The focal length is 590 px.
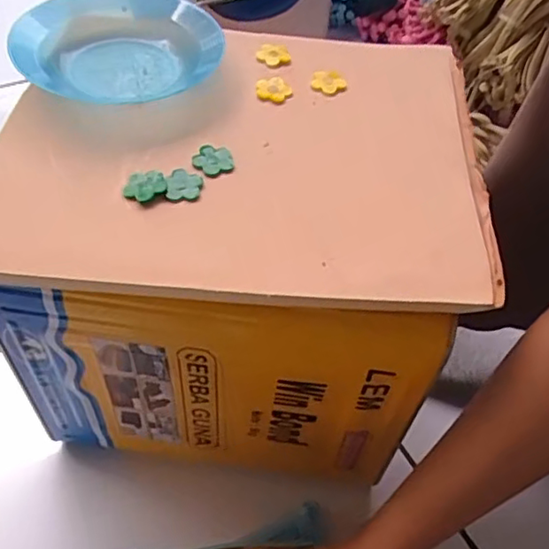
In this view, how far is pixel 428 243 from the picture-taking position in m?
0.322

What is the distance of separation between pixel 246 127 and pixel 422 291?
15.0 centimetres

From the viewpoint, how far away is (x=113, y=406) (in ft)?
1.338

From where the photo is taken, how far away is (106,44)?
1.312 ft

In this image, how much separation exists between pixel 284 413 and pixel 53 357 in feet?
0.485

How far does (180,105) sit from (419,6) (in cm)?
51.6

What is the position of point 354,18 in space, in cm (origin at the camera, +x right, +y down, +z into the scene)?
(11.5, -36.7, 85.0)

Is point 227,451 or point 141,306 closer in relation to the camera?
point 141,306

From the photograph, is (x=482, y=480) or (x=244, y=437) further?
(x=244, y=437)

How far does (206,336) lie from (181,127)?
0.407 feet

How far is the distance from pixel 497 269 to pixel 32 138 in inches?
10.25

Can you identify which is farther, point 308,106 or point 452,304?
point 308,106

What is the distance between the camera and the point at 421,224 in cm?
33.0

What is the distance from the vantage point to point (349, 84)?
15.59 inches

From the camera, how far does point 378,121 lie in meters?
0.379

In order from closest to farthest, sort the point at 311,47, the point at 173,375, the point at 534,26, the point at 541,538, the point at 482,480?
the point at 482,480 → the point at 173,375 → the point at 311,47 → the point at 541,538 → the point at 534,26

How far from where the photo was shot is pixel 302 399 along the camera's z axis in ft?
1.207

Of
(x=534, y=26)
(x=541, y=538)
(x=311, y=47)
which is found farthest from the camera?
(x=534, y=26)

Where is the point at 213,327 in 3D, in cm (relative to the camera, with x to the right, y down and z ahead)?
(-3.2, 2.8, 31.9)

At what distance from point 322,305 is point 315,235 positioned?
0.136ft

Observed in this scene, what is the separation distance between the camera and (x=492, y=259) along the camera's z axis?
1.006 feet

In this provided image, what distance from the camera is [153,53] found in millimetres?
399

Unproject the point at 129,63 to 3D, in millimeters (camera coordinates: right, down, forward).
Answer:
(-95, -138, 393)
